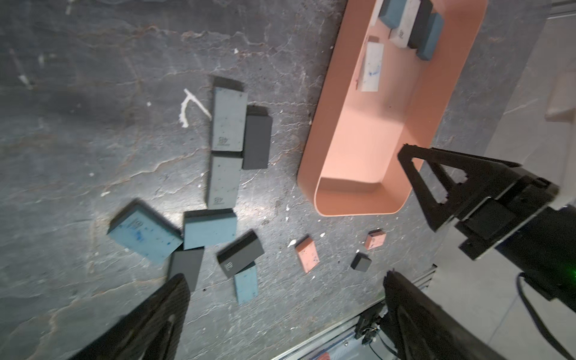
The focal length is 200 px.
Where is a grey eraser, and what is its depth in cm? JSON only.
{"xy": [231, 100], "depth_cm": 15.0}
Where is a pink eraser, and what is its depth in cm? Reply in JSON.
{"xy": [307, 253], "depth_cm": 26.0}
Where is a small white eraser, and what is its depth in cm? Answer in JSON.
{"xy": [369, 79], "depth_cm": 21.4}
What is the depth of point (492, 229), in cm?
14.6
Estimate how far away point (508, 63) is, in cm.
44.3
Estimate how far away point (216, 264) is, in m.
0.203
